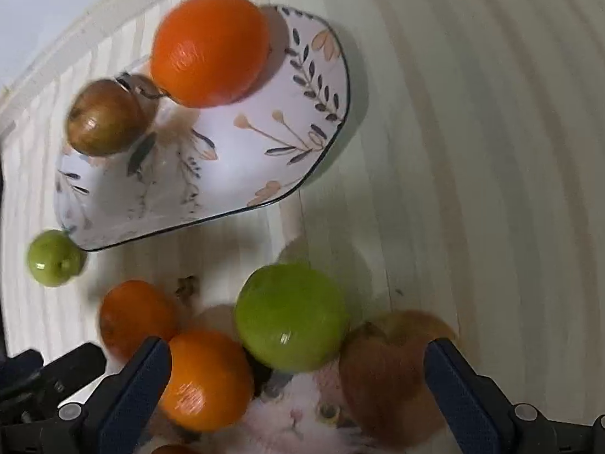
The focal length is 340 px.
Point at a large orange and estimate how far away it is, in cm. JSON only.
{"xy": [211, 44], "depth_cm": 16.4}
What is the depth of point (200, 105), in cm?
19.5
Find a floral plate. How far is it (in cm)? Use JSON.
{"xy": [199, 165], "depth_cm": 23.2}
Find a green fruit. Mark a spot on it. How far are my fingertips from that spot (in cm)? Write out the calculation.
Where the fingertips would meet: at (299, 340), depth ≈ 12.9 cm
Green fruit: at (291, 314), depth ≈ 15.9 cm
Ahead = object depth - fingertip depth = 15.9 - 12.9 = 3.0 cm
Right of the fingertips ≈ -0.4 cm
Down from the fingertips ≈ -0.5 cm
Distance = sqrt(ahead^2 + right^2 + down^2) = sqrt(3.0^2 + (-0.4)^2 + (-0.5)^2) = 3.1 cm
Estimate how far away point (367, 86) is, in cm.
20.4
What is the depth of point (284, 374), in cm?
20.7
